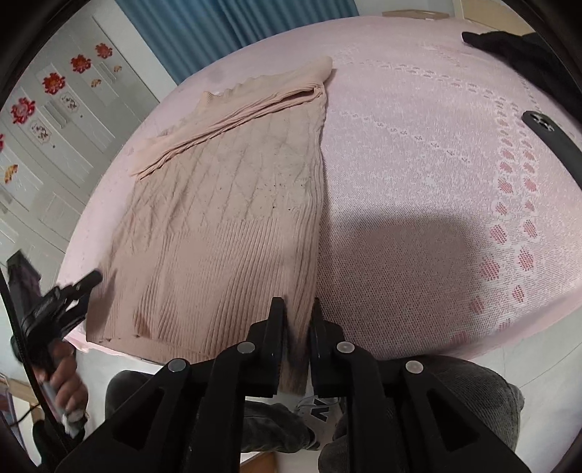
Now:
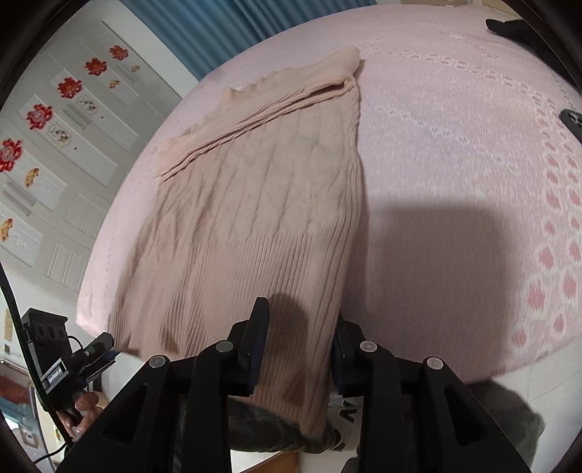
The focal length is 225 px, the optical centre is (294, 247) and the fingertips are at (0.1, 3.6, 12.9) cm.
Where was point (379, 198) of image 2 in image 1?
[337, 187]
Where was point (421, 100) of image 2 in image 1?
[384, 105]
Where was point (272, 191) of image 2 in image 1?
[243, 182]
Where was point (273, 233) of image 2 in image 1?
[241, 218]
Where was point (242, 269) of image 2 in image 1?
[212, 252]
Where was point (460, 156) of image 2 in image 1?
[414, 151]
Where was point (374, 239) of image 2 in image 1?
[332, 222]
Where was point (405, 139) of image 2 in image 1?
[364, 138]
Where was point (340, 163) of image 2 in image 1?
[305, 158]
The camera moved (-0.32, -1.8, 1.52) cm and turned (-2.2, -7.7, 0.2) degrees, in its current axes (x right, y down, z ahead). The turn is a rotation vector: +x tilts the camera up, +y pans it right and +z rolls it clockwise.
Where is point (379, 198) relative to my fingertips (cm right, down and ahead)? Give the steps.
In image 1: (337, 187)
Lens distortion: small
With the camera's turn undone = (337, 187) rotated by (2.2, 7.7, -0.2) degrees = (370, 175)
Disparity in y = 175 - 198 = -23 px
Pixels from centre = 175 - 247 = -72 px
Depth = (focal length · move down - pixels from centre · move ahead) / disparity = (225 · (-1.8) - (-72) · 1.52) / (-23) = (-405 - (-109.44)) / (-23) = -295.56 / (-23) = 12.9 cm
Right of the camera ≈ 5.2 cm
Down from the camera ≈ -3.0 cm
Offset = (right, down, depth) - fingertips = (5.2, -3.0, 12.9) - (0.1, 3.6, 12.9) = (5.1, -6.6, 0.0) cm
If I closed now, would that point be between the fingertips? no
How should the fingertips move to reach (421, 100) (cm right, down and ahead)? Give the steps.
In image 1: (384, 105)
Lens distortion: too large to triangulate
Depth ≈ 15.7 cm
Right of the camera ≈ 12.3 cm
Down from the camera ≈ -14.3 cm
Offset = (right, down, depth) - fingertips = (12.3, -14.3, 15.7) - (0.1, 3.6, 12.9) = (12.2, -17.9, 2.8) cm
If I closed now, would that point be between the fingertips? no
